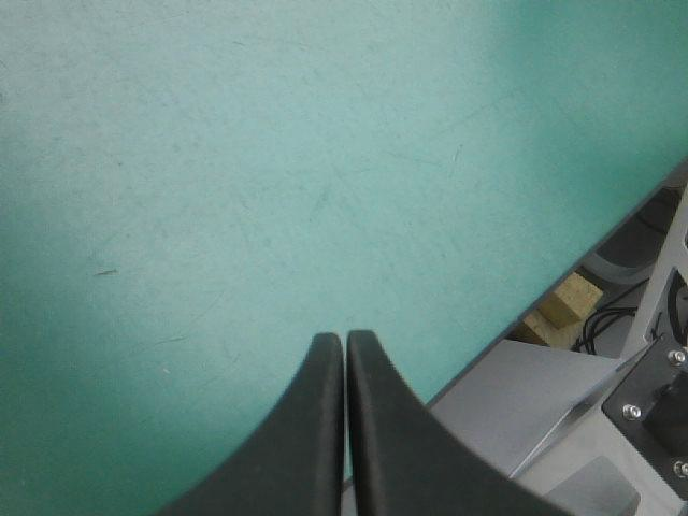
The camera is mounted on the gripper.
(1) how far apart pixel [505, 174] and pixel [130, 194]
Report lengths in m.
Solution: 0.19
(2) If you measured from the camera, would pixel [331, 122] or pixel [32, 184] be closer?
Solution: pixel [32, 184]
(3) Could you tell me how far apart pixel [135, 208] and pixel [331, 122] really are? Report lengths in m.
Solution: 0.11
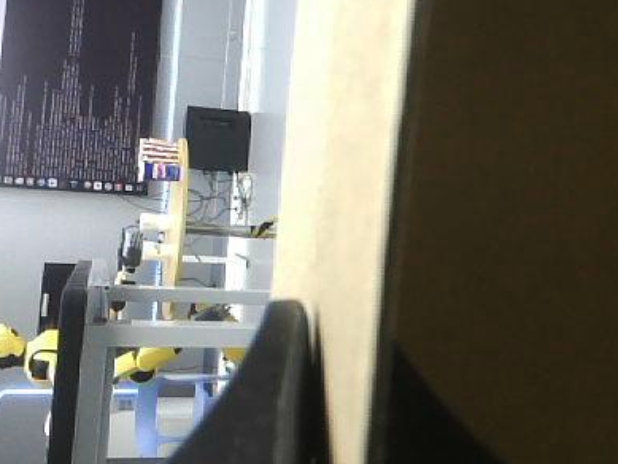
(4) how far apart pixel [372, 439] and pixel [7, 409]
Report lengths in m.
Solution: 6.12
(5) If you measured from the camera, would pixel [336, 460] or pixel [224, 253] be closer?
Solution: pixel [336, 460]
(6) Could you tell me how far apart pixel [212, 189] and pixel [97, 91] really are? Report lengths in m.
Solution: 1.09
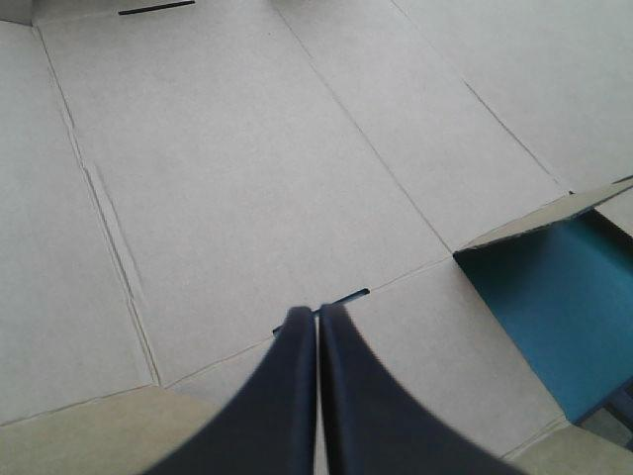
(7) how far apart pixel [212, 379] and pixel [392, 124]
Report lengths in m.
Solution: 0.22
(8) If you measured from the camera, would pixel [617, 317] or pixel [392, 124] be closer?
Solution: pixel [617, 317]
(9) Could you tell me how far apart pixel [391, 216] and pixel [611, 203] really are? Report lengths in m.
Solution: 0.17
